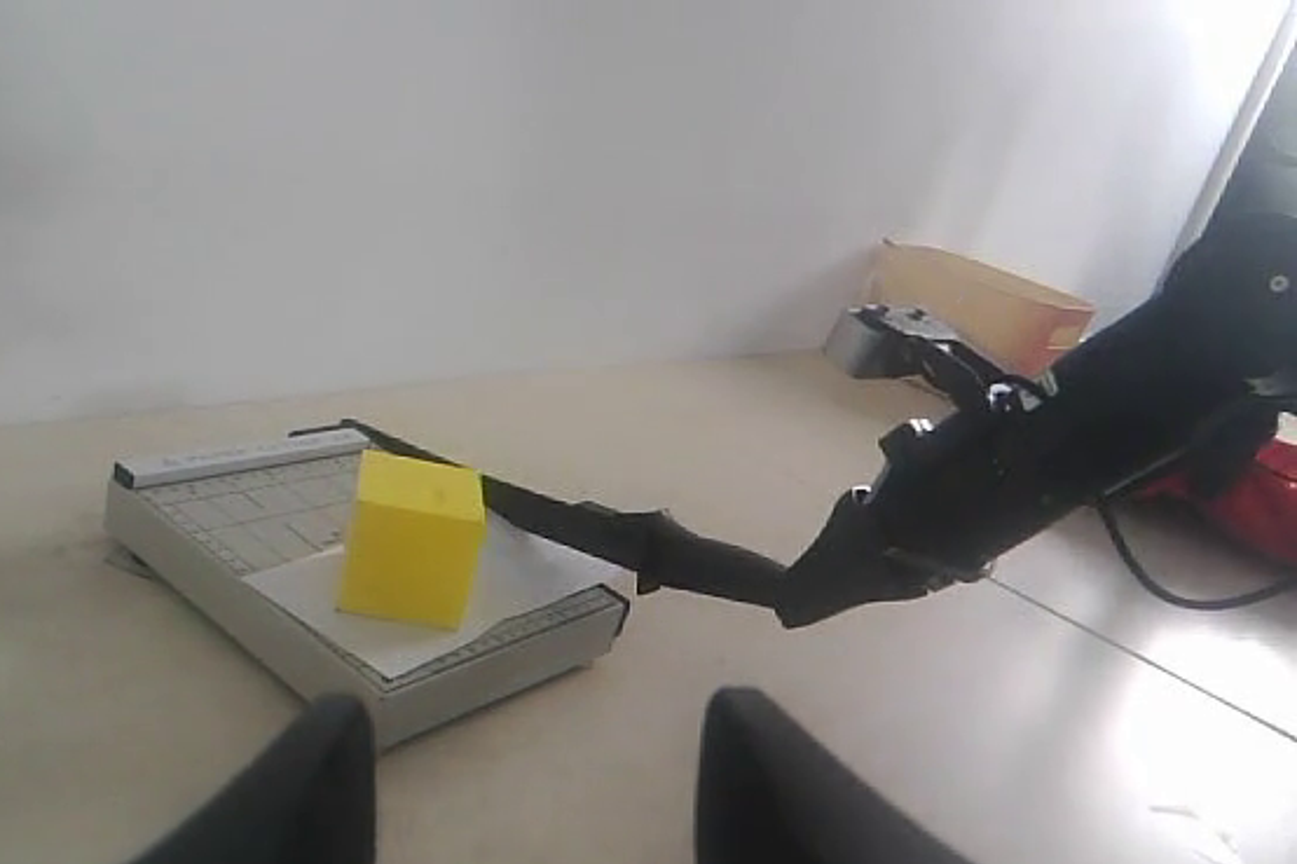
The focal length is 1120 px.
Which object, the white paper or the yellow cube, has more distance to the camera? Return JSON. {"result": "white paper"}
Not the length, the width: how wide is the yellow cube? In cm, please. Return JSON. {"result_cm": 6.1}
